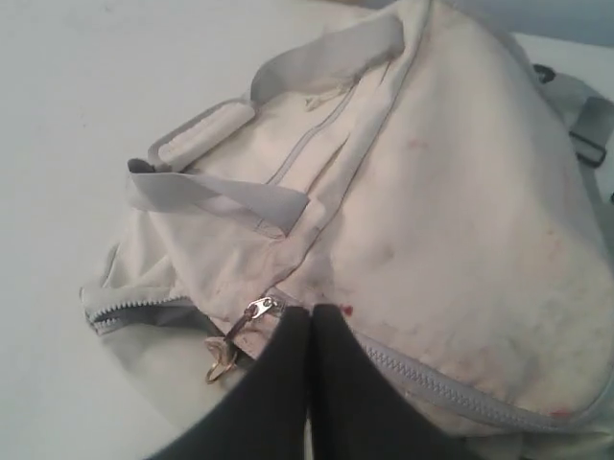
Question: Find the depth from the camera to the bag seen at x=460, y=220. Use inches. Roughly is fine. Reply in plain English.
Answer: I'd estimate 14 inches.

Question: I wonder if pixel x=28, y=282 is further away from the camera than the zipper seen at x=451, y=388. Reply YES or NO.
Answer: YES

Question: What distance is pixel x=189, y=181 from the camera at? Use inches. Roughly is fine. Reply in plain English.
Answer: Approximately 14 inches.

